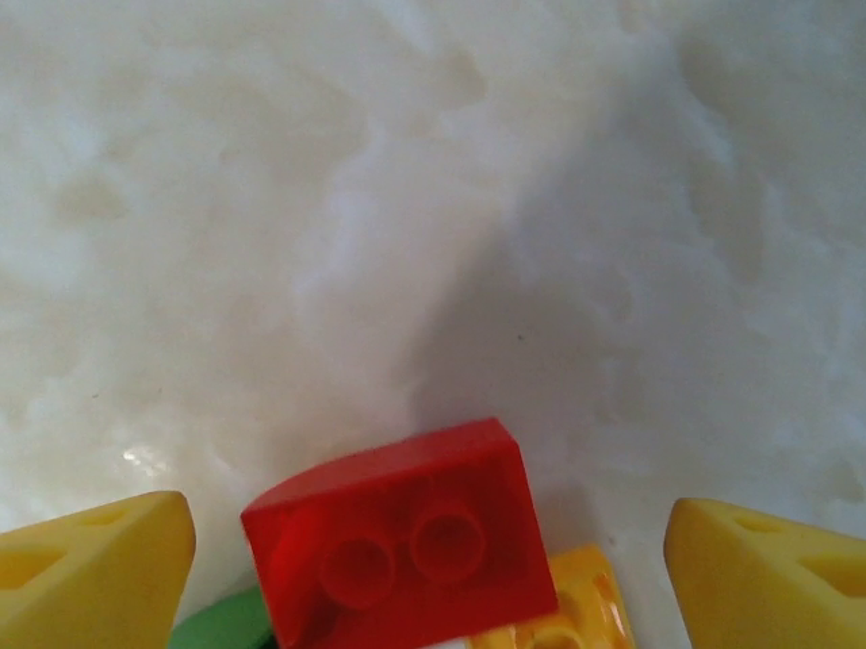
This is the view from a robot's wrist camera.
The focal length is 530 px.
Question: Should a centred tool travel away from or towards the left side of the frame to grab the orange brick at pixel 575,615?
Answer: away from

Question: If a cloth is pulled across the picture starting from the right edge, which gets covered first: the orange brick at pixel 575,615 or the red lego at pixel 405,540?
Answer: the orange brick

